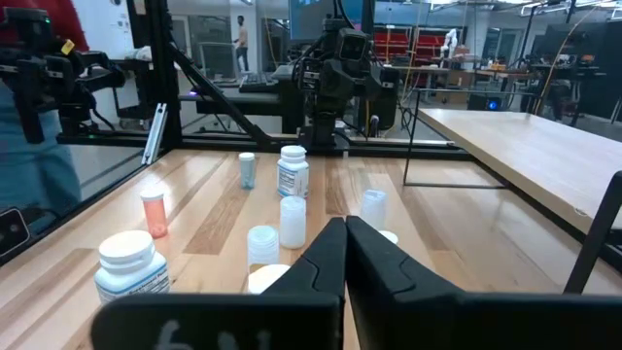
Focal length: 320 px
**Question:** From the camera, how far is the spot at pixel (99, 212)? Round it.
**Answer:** Around 18 in

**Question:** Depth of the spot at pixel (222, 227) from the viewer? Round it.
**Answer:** Around 17 in

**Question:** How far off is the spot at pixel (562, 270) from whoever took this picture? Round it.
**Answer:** Around 15 in

